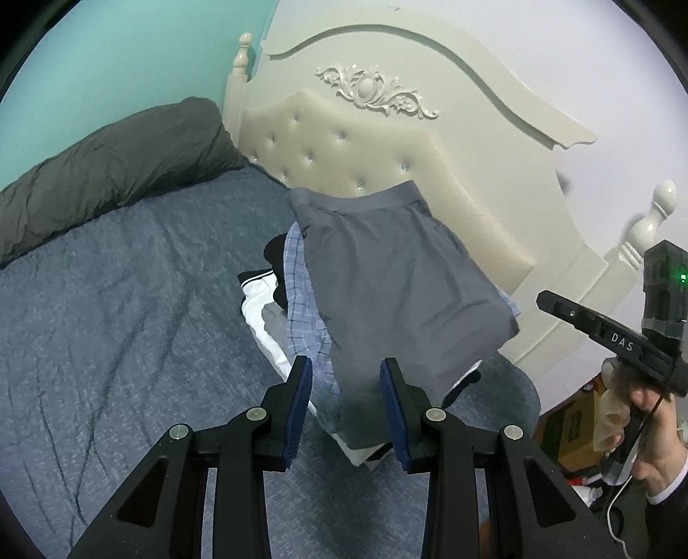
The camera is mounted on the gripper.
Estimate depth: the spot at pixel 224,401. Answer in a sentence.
The spot at pixel 224,401 has a depth from the camera of 35.9 cm.
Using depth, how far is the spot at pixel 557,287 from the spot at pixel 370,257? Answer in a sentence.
The Euclidean distance from the spot at pixel 557,287 to the spot at pixel 370,257 measures 44.3 cm.
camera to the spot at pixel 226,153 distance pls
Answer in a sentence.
In this image, the depth of the spot at pixel 226,153 is roughly 74.0 cm.
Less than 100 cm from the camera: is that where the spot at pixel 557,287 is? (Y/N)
Y.
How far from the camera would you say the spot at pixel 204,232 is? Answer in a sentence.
From where the picture was taken, the spot at pixel 204,232 is about 60.2 cm away.
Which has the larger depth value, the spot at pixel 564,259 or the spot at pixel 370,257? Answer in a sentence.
Of the spot at pixel 564,259 and the spot at pixel 370,257, the camera is farther from the spot at pixel 564,259.
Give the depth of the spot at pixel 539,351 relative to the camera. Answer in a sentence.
Looking through the camera, the spot at pixel 539,351 is about 48.0 cm away.
